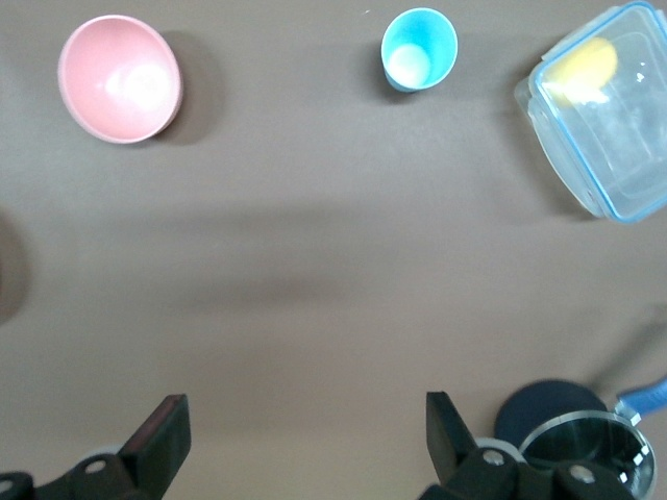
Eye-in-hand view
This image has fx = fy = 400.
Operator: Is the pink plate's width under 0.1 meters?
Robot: No.
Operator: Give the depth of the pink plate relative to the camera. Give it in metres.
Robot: 0.496 meters.
